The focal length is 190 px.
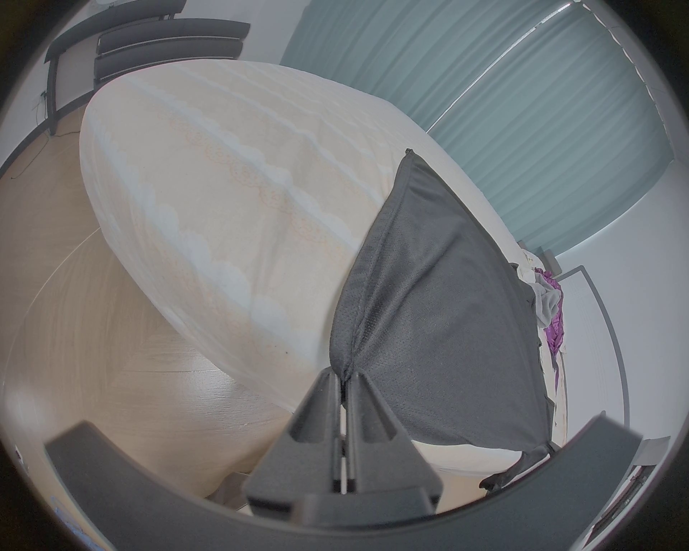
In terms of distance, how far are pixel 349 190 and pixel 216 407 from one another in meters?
0.516

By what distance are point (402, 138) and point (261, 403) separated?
0.759m

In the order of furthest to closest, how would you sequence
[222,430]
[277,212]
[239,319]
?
[222,430] → [277,212] → [239,319]

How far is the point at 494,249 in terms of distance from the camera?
1.080 ft

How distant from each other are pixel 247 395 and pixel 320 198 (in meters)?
0.478

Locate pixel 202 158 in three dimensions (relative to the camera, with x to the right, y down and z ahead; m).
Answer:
(-0.097, -0.080, 0.095)

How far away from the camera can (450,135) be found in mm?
1116

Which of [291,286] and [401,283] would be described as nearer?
[291,286]

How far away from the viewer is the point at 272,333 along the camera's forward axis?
0.303 ft

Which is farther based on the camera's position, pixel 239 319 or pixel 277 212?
pixel 277 212

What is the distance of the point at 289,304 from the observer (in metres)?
0.096

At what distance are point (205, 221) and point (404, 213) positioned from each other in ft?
0.560

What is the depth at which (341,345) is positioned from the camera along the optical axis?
0.300ft

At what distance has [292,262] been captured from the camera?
0.104m

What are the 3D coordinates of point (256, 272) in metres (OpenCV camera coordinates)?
(-0.046, -0.001, 0.093)

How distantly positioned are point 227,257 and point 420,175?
1.038ft

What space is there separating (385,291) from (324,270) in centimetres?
4.3

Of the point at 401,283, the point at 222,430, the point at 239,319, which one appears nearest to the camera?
the point at 239,319

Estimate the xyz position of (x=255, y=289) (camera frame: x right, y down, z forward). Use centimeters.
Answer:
(-4.6, 0.8, 9.1)

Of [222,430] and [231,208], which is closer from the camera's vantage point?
[231,208]

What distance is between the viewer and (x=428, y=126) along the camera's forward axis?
1.142 m

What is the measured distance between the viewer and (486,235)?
0.338 m

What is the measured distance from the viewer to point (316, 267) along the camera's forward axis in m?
0.110
